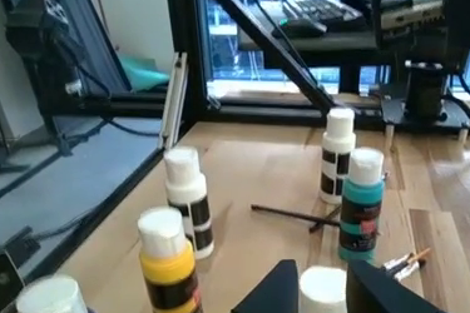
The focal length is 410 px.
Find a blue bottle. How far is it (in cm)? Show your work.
Location: (362, 192)
Edge pixels: (342, 202), (380, 206)
Size in the image = sqrt((380 - 342)^2 + (206 - 202)^2) = 38 px
True size: about 3.2 cm
Distance from the camera = focal length * true size / size in the image = 410 * 3.2 / 38 = 34.5 cm
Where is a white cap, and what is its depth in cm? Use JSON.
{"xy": [50, 306], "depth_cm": 18.9}
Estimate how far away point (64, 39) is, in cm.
64.5
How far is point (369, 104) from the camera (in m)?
0.675
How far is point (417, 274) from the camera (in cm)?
35.1
